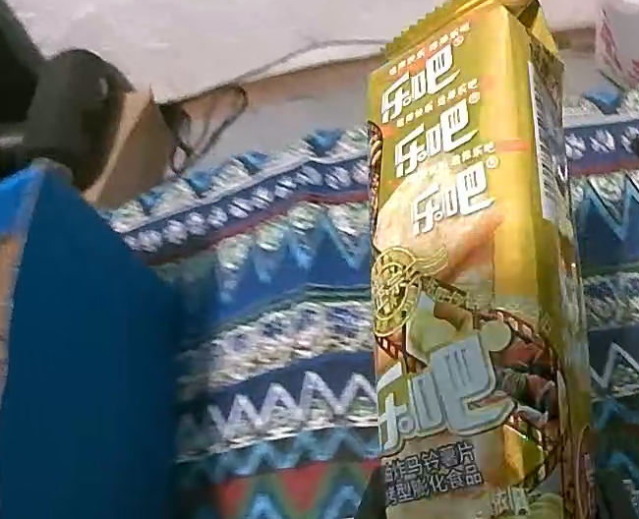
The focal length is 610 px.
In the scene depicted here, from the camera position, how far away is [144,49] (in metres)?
0.890

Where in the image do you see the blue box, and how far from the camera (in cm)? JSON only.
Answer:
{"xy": [93, 414], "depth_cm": 21.0}

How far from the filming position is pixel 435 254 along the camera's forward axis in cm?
10.3

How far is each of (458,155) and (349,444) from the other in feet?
0.477

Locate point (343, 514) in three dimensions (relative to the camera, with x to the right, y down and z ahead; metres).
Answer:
(0.006, 0.091, 0.206)

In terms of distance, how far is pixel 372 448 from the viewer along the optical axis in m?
0.220

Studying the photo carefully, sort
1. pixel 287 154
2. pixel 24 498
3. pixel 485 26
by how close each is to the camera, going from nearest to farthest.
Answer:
pixel 485 26 < pixel 24 498 < pixel 287 154

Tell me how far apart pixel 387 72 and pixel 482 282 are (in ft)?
0.193

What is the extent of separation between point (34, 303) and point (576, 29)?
0.836 m

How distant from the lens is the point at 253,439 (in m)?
0.238

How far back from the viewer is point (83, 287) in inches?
8.85

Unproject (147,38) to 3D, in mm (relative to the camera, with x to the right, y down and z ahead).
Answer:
(-282, -338, 872)

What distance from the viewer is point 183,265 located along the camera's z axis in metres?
0.311

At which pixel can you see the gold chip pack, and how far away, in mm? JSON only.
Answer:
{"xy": [482, 374], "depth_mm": 90}

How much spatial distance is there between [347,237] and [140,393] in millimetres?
114

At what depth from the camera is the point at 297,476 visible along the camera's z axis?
221 mm

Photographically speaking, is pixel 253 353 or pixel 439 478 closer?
pixel 439 478

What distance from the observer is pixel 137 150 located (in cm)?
88.1

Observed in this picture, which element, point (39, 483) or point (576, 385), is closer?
point (576, 385)
